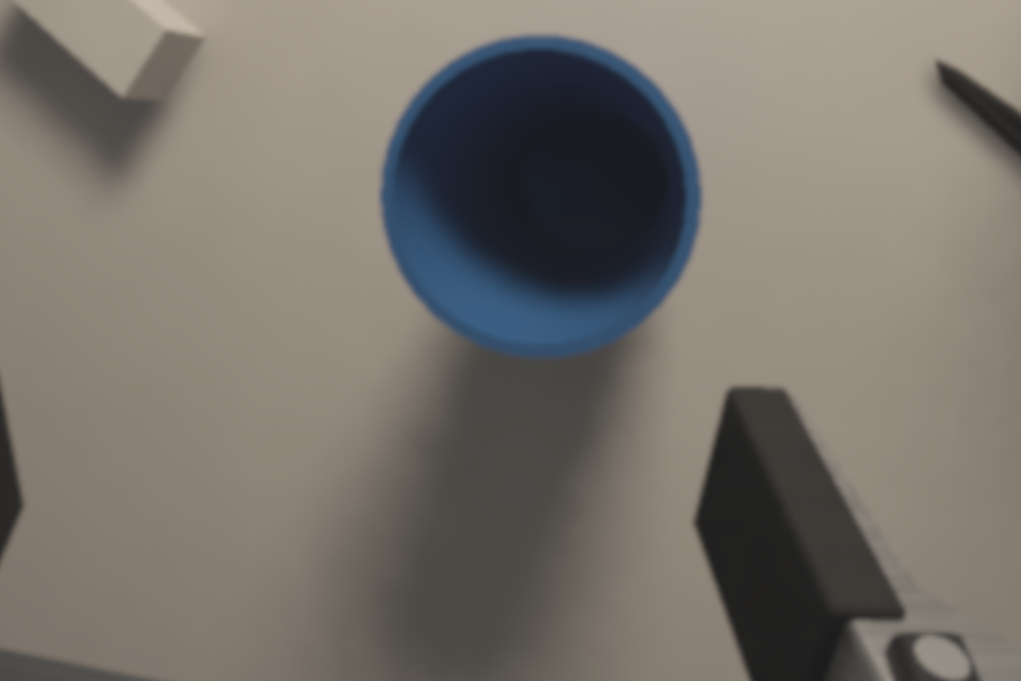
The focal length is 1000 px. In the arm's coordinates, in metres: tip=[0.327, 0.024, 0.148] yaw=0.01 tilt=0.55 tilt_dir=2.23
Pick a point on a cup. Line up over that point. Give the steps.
Cup: at (542, 196)
Going straight down, the gripper lands at: (535, 309)
Error right in the image ≈ -0.012 m
Error up in the image ≈ 0.023 m
Image right, in the arm's axes = (cos(yaw), sin(yaw)) = (cos(0.01), sin(0.01)) = (1.000, 0.010)
Image up, in the arm's axes = (-sin(yaw), cos(yaw)) = (-0.010, 1.000)
Move = error right × image right + error up × image up = -0.012 × (1.000, 0.010) + 0.023 × (-0.010, 1.000) = (-0.012, 0.023) m
Target = tip + move = (0.327, 0.024) + (-0.012, 0.023) = (0.315, 0.047) m
Distance to move = √((-0.012)² + 0.023²) = 0.026 m
Lined up before moving (within 0.02 m)? 0.026 ≥ 0.02, so no
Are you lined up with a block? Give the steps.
Block: at (92, 4)
Going straight down, the gripper lands at: (535, 309)
Error right in the image ≈ -0.163 m
Error up in the image ≈ 0.082 m
Image right, in the arm's axes = (cos(yaw), sin(yaw)) = (cos(0.01), sin(0.01)) = (1.000, 0.010)
Image up, in the arm's axes = (-sin(yaw), cos(yaw)) = (-0.010, 1.000)
Move = error right × image right + error up × image up = -0.163 × (1.000, 0.010) + 0.082 × (-0.010, 1.000) = (-0.164, 0.080) m
Target = tip + move = (0.327, 0.024) + (-0.164, 0.080) = (0.163, 0.104) m
Distance to move = √((-0.164)² + 0.080²) = 0.182 m
Lined up (within 0.02 m)? 0.182 ≥ 0.02, so no
